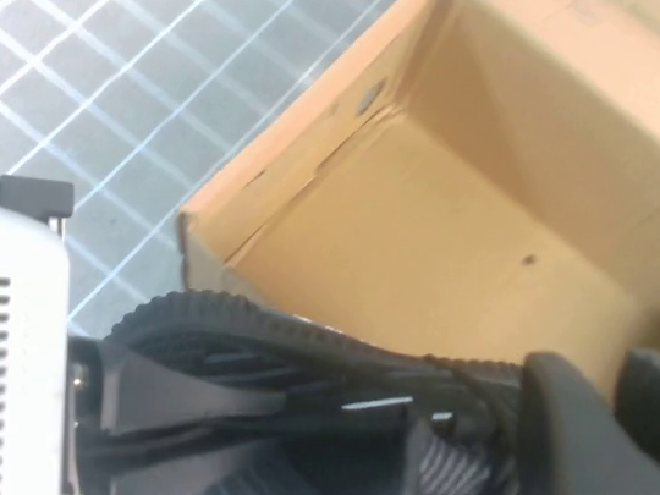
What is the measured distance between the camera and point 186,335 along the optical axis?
0.21 metres

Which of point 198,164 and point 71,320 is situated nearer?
point 71,320

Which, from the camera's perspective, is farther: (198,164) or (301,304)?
(198,164)

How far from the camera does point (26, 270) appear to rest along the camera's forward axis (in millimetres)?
114

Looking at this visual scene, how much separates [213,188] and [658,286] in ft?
1.02

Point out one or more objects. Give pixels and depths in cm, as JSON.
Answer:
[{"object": "box", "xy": [444, 232], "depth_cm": 49.6}, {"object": "shoe", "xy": [296, 368], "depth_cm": 21.9}]

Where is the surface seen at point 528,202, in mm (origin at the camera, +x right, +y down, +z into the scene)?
(137, -31, 515)

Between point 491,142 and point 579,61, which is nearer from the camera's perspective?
point 579,61

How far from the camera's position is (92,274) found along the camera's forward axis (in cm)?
46.9

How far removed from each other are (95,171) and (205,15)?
14.9 centimetres

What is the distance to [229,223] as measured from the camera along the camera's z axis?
40.3 centimetres

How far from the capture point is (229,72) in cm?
53.6

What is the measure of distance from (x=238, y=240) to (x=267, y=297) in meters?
0.04

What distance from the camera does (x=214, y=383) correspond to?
20.7 centimetres

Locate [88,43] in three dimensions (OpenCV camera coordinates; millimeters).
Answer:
(-172, -146, 528)

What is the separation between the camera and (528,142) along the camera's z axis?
0.48 m

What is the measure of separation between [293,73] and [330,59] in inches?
1.23

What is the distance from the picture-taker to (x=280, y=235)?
47.7 centimetres
